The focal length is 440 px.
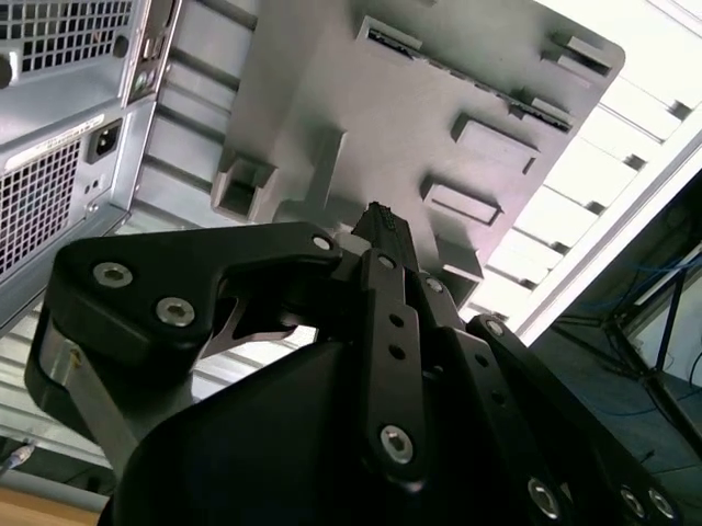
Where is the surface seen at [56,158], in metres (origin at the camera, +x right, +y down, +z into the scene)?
(-0.157, -0.054, 0.230)

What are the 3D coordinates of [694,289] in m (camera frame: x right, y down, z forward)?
(0.962, 0.085, 1.197)

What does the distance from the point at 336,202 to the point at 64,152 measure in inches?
6.70

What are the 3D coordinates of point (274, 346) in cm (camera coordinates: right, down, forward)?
(-7.4, 8.6, 42.9)

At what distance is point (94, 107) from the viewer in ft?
0.70

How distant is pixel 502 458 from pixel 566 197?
29.7 cm

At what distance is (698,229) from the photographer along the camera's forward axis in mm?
1117

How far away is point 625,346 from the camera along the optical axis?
1.21 m

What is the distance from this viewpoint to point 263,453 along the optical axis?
6.2 cm

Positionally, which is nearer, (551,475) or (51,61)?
(551,475)

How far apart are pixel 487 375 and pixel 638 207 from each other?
305 mm

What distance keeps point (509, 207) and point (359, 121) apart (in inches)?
5.02

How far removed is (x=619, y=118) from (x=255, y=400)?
1.044ft

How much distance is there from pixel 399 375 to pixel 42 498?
1078 millimetres

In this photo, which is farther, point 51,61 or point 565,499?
point 51,61

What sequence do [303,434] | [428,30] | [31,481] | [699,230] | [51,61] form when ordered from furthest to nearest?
[699,230] → [31,481] → [428,30] → [51,61] → [303,434]

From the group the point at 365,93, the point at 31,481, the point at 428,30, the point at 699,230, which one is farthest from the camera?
the point at 699,230

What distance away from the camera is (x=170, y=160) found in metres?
0.32

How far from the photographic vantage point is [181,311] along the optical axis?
77 millimetres

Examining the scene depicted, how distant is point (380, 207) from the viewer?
0.17 meters

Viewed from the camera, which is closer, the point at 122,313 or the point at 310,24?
the point at 122,313

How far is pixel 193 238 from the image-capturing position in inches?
3.77

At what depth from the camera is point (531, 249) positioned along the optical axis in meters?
0.34
